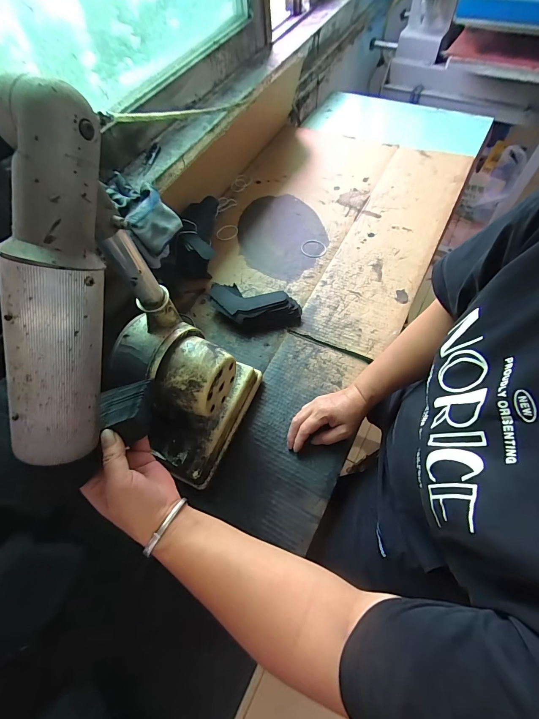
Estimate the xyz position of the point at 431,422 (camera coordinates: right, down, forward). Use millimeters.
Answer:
(160, 63, 314)

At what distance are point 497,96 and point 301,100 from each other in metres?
0.66

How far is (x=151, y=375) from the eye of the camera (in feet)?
1.29

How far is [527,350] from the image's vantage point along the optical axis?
24.3 centimetres

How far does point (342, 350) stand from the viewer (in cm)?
60.9

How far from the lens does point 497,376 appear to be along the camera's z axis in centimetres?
26.1

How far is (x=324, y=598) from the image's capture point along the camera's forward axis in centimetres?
27.4

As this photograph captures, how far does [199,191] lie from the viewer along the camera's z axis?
37.86 inches

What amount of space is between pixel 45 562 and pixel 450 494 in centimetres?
53.6

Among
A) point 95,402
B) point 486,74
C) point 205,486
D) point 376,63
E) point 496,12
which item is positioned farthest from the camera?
point 376,63

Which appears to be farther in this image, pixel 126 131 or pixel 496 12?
pixel 496 12

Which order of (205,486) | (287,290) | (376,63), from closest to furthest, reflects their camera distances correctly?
1. (205,486)
2. (287,290)
3. (376,63)

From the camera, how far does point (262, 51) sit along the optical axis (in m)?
0.86

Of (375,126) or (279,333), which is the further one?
(375,126)

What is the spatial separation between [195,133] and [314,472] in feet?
2.57

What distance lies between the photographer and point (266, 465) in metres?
0.52

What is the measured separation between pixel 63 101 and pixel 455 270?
1.329 feet

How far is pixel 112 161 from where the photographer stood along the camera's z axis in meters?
0.66

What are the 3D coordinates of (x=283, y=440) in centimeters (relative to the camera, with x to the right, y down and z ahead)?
(2.3, 13.8, 54.1)

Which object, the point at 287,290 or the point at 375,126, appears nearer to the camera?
the point at 287,290

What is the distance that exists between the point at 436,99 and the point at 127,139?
1130 millimetres

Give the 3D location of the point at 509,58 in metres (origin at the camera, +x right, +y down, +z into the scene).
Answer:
(0.701, -0.878, 0.925)

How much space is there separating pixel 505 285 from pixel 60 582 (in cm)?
64.9
